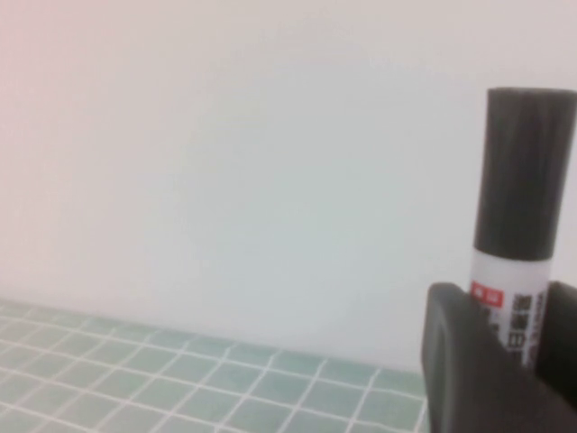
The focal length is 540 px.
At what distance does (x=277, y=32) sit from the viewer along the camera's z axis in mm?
422

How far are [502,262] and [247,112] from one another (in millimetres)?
368

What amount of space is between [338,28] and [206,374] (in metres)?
0.314

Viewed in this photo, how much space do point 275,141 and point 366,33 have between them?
111mm

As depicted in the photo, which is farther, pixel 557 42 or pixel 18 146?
pixel 18 146

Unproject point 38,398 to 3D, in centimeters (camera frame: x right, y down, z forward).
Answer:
(-21.3, 15.5, 48.3)

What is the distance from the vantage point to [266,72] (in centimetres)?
43.6

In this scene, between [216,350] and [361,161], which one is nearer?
[361,161]

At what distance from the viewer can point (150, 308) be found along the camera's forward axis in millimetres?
579

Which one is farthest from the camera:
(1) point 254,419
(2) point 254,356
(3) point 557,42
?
(2) point 254,356

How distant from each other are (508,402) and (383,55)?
361mm

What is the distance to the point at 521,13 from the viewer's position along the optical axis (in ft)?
1.180

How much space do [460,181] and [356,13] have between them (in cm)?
14.5

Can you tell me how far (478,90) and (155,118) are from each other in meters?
0.272

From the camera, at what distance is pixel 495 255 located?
0.107m

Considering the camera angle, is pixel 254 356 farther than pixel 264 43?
Yes

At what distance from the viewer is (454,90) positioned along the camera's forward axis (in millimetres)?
389

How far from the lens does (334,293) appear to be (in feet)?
1.608

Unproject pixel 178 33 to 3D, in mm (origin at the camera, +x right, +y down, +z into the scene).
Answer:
(-85, -157, 455)

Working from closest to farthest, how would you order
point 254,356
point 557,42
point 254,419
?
point 557,42, point 254,419, point 254,356

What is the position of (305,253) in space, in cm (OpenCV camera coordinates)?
(2.1, 2.7, 48.4)

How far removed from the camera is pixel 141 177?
1.707 ft

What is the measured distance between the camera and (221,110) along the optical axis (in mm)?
462
